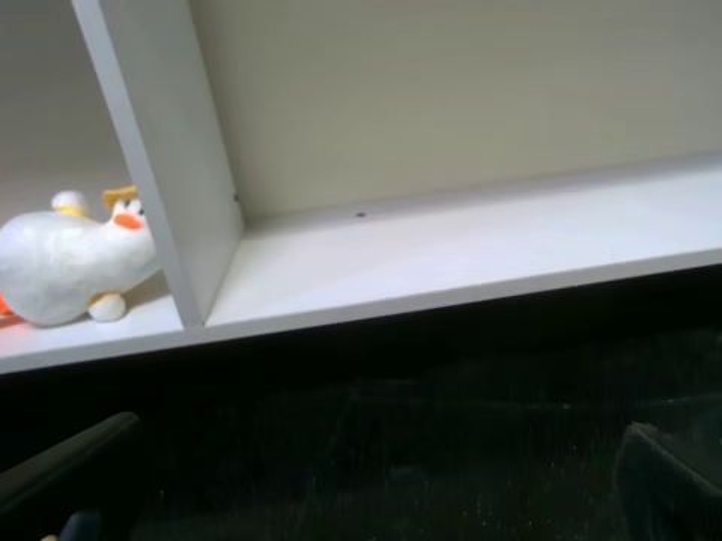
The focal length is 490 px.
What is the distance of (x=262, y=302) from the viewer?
326mm

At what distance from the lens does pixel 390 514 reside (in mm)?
278

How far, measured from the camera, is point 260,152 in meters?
0.424

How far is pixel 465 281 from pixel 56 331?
26.6 centimetres

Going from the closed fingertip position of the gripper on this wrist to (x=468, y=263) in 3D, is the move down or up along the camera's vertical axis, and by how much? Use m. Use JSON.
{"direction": "up", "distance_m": 0.036}

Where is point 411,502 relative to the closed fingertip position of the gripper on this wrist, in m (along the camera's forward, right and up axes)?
(0.184, 0.025, -0.103)

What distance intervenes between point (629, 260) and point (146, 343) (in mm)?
314

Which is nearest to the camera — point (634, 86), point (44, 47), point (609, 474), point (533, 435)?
point (609, 474)

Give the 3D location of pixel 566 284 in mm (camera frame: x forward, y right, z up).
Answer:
(318, 136, -9)

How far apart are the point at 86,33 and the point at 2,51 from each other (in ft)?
0.629

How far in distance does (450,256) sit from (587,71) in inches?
8.50

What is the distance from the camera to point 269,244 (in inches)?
15.87

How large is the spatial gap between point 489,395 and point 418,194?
19.5cm

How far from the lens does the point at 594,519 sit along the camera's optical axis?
25.6cm

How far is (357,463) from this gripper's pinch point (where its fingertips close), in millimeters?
234

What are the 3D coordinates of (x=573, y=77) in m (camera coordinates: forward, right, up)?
(0.415, 0.183, 0.166)

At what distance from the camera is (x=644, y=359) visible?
1.181 ft

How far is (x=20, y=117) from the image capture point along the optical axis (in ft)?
1.265

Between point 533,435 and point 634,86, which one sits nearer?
point 533,435

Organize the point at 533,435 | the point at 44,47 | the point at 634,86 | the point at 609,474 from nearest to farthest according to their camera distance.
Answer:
1. the point at 609,474
2. the point at 533,435
3. the point at 44,47
4. the point at 634,86

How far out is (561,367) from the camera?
0.366 metres

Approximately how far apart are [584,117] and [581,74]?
0.038 m

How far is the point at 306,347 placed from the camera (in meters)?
0.433

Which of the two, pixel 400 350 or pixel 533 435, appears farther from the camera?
pixel 400 350

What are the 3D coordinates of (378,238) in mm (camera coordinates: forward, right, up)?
(390, 14, 25)

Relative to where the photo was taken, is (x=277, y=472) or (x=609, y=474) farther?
(x=277, y=472)

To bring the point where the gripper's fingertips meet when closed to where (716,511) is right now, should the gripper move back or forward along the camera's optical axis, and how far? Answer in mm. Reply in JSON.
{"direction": "back", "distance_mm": 32}
